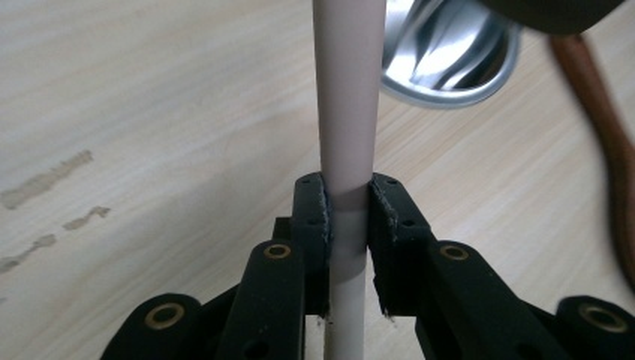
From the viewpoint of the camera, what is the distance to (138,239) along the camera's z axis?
14.7 centimetres

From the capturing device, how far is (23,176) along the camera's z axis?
0.465 ft

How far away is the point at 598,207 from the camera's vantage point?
0.696 ft

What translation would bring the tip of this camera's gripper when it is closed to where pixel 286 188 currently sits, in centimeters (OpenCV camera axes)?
(-2.5, -0.3, 5.4)

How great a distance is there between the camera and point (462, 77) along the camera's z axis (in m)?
0.204

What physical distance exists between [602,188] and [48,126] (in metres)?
0.324

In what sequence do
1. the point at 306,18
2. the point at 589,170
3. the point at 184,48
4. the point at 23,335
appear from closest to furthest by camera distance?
the point at 23,335 < the point at 184,48 < the point at 306,18 < the point at 589,170

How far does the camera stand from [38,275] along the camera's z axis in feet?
0.444

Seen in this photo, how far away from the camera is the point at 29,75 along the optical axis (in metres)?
0.151

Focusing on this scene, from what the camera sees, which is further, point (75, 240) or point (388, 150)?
point (388, 150)

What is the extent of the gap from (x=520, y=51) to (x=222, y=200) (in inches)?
8.91

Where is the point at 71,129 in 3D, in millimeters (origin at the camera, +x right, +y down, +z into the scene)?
(-115, -23, 150)

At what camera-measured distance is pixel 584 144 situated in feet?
0.728

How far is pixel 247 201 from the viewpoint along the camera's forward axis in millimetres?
161

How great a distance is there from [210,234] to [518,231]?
176 mm

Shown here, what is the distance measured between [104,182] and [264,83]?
0.092 m

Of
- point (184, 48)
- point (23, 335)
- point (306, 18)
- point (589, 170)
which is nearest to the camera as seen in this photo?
point (23, 335)

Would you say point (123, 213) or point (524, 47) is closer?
point (123, 213)

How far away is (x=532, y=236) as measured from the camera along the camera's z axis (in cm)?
19.5

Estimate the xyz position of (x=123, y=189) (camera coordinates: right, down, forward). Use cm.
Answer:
(-9.0, 0.4, 15.0)

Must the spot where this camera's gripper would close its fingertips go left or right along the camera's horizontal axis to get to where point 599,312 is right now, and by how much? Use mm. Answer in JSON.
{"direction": "right", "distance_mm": 39}

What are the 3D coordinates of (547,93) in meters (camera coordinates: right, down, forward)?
(0.160, -0.060, 0.225)

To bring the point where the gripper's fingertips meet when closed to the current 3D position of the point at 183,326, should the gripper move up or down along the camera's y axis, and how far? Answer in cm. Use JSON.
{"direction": "down", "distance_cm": 1.7}

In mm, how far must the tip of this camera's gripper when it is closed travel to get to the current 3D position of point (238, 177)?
70

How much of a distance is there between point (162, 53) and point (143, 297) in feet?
0.395
